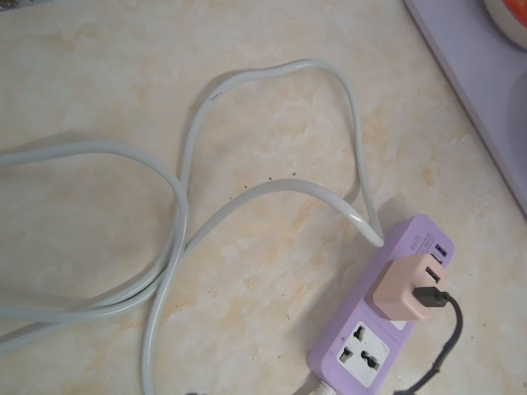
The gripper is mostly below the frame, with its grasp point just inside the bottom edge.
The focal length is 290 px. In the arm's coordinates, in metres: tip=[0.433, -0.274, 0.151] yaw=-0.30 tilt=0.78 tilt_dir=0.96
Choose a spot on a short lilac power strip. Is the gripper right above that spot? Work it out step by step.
Short lilac power strip: pixel (353, 355)
Where the gripper would land: (235, 345)
Gap right in the image ≈ 0.083 m
Gap up in the image ≈ -0.007 m
Image right, in the arm's axes = (cos(yaw), sin(yaw)) = (cos(-0.30), sin(-0.30)) = (0.955, -0.296)
Image up, in the arm's axes = (-sin(yaw), cos(yaw)) = (0.296, 0.955)
Move = gap right × image right + gap up × image up = 0.083 × (0.955, -0.296) + (-0.007) × (0.296, 0.955) = (0.077, -0.031) m
Goal = tip + move = (0.433, -0.274) + (0.077, -0.031) = (0.510, -0.305) m
Length of the move = √(0.077² + (-0.031)²) = 0.083 m
Lined up (within 0.02 m)? 0.083 ≥ 0.02, so no
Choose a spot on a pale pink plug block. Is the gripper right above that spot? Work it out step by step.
Pale pink plug block: pixel (414, 271)
Where the gripper would land: (235, 345)
Gap right in the image ≈ 0.115 m
Gap up in the image ≈ 0.047 m
Image right, in the arm's axes = (cos(yaw), sin(yaw)) = (cos(-0.30), sin(-0.30)) = (0.955, -0.296)
Image up, in the arm's axes = (-sin(yaw), cos(yaw)) = (0.296, 0.955)
Move = gap right × image right + gap up × image up = 0.115 × (0.955, -0.296) + 0.047 × (0.296, 0.955) = (0.124, 0.011) m
Goal = tip + move = (0.433, -0.274) + (0.124, 0.011) = (0.557, -0.263) m
Length of the move = √(0.124² + 0.011²) = 0.124 m
Lined up (within 0.02 m)? 0.124 ≥ 0.02, so no
